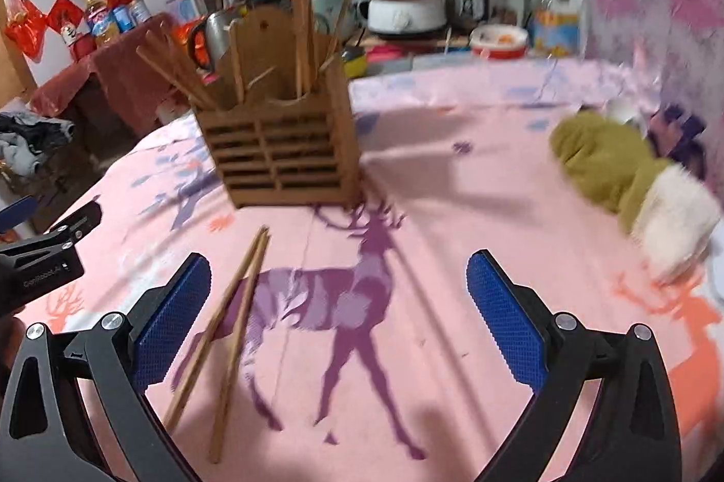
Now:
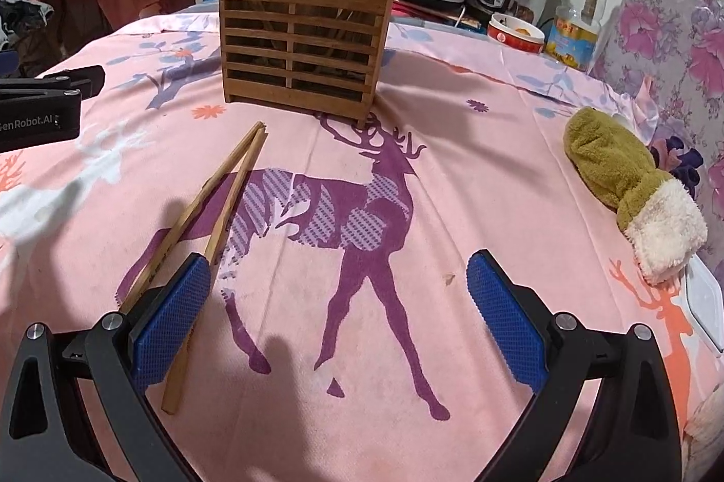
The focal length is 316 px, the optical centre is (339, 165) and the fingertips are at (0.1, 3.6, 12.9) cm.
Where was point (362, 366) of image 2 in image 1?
[351, 420]
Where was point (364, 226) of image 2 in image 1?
[351, 306]
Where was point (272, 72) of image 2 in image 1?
[262, 179]
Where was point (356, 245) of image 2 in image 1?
[345, 324]
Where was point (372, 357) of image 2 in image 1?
[360, 413]
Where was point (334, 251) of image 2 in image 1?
[327, 332]
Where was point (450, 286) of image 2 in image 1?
[425, 348]
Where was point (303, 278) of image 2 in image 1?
[304, 357]
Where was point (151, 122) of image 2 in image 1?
[177, 242]
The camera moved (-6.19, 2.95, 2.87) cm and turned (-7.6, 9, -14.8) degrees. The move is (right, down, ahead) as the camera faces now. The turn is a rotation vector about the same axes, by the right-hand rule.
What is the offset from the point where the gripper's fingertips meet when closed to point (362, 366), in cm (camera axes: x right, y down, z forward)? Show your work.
In image 1: (351, 420)
Lens distortion: too large to triangulate
Depth ~ 12.4 cm
Right of the camera ~ 1.0 cm
Down from the camera ~ 9.3 cm
Offset = (right, down, depth) - fingertips = (1.0, 9.3, 12.4) - (0.1, 3.6, 12.9) = (0.9, 5.7, -0.5) cm
Between the fingers? no
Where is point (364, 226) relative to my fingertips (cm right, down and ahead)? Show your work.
In image 1: (351, 306)
Lens distortion: small
Corrected for the turn = (351, 306) rotated by (7.6, -9, 14.8) degrees = (272, 252)
Parallax in x = 272 - 364 = -92 px
Pixels from centre = 272 - 339 = -67 px
Depth = (focal length * move right - pixels from centre * move ahead) / parallax = (316 * (-6.19) - (-67) * 2.87) / (-92) = (-1956.04 - (-192.29)) / (-92) = -1763.75 / (-92) = 19.2 cm
Right of the camera = (x - centre x) * depth / focal length = (364 - 339) * 19.2 / 316 = 1.5 cm
Down from the camera = (y - centre y) * depth / focal length = (226 - 165) * 19.2 / 316 = 3.7 cm
Offset = (right, down, depth) - fingertips = (1.5, 3.7, 19.2) - (0.1, 3.6, 12.9) = (1.4, 0.1, 6.3) cm
Between the fingers? no
